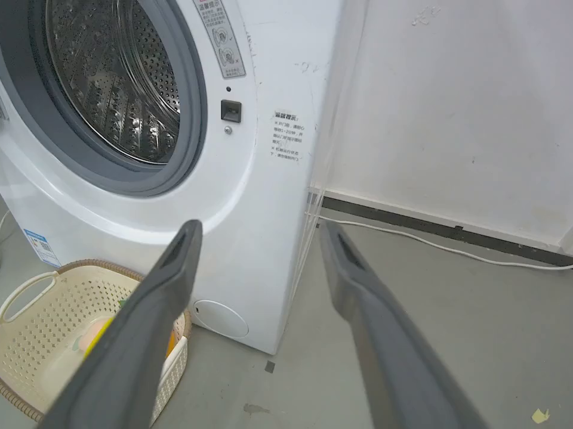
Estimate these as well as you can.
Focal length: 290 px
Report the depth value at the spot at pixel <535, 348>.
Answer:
66.9 centimeters.
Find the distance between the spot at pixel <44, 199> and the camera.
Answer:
49.8 centimeters.
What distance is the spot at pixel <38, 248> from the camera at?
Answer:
60.8 centimeters.
